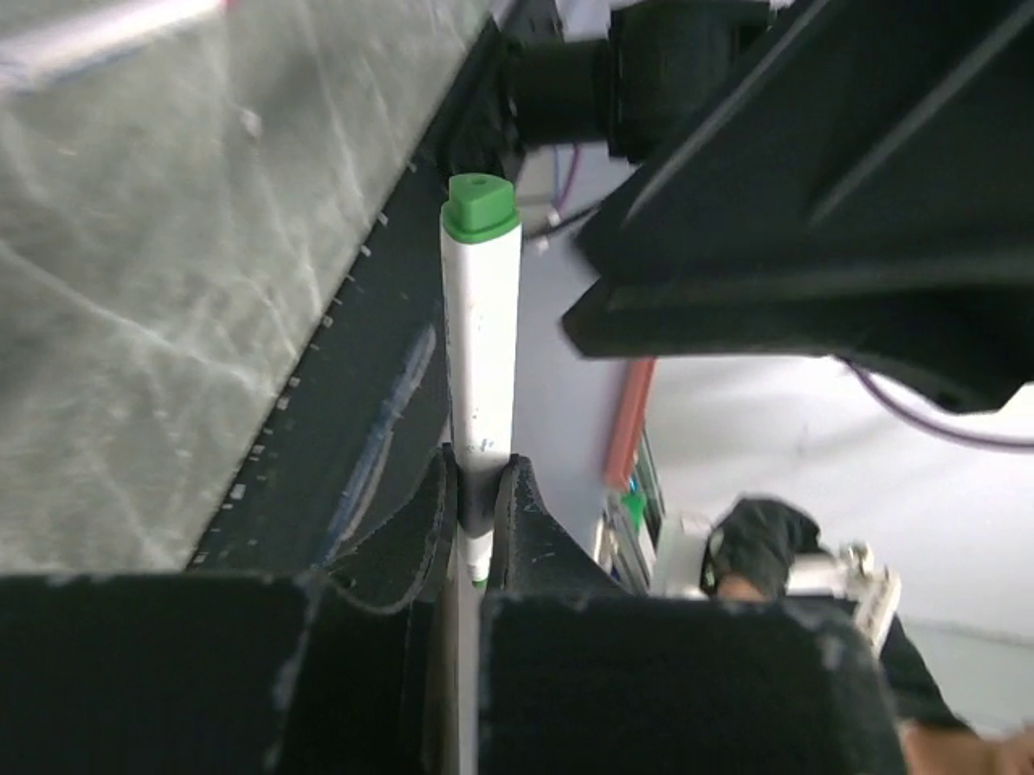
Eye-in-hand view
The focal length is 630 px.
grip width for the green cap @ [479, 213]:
1 centimeter.
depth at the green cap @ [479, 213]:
9 centimeters.
